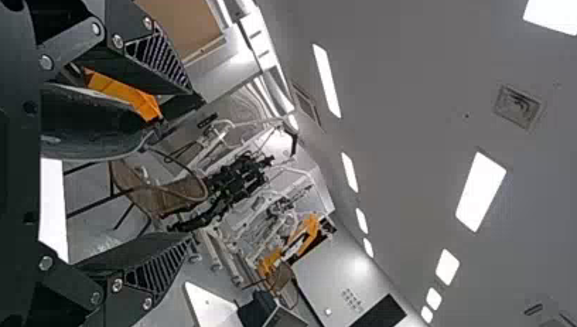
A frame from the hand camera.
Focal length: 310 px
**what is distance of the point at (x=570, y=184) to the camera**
Maybe 1.96m.

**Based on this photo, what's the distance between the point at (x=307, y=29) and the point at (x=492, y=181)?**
I get 2.82m.

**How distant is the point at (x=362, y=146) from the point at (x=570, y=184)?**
The distance is about 2.87m.

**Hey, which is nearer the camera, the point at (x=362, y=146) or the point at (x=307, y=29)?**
The point at (x=307, y=29) is in front.

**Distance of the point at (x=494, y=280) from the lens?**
Close to 3.64m.

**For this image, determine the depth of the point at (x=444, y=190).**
The point at (x=444, y=190) sits about 3.39m away.

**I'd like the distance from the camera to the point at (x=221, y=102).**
I'd say 5.20m.

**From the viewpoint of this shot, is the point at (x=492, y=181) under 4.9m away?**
Yes.

